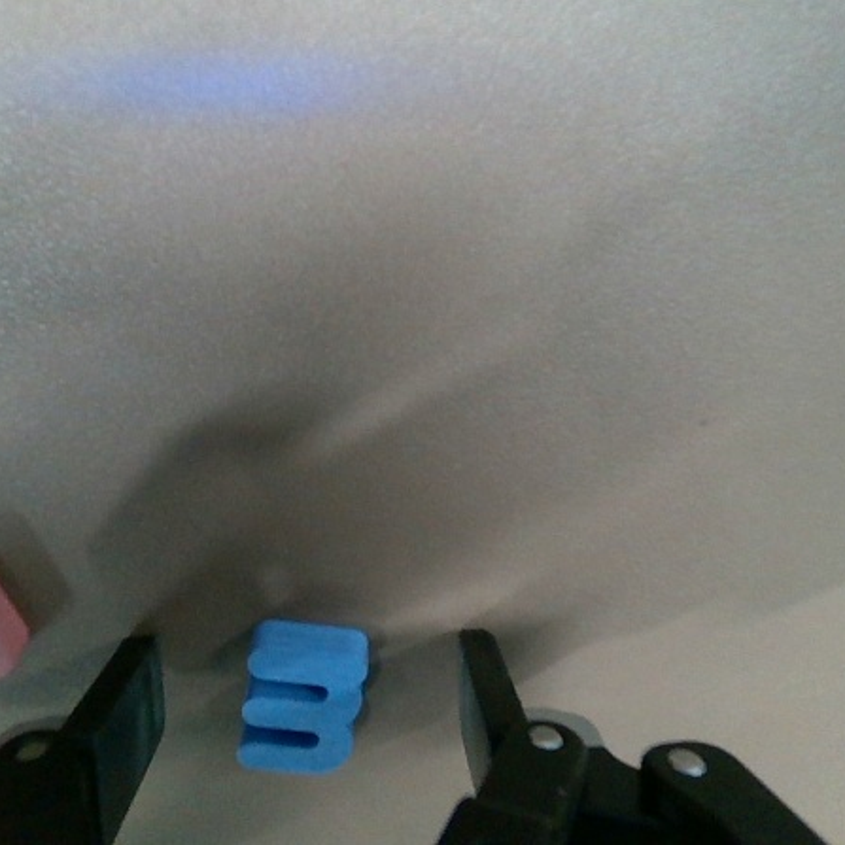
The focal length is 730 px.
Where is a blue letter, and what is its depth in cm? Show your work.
Pixel: (303, 694)
Edges: (247, 692), (361, 705)
Apparent span = sqrt((361 - 247)**2 + (705 - 692)**2) = 115 px
True span ~ 2.3 cm
Distance from the camera = focal length * true span / apparent span = 730 * 2.3 / 115 = 14.6 cm
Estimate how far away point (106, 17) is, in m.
0.100
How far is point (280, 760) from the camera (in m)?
0.153
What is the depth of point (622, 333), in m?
0.121
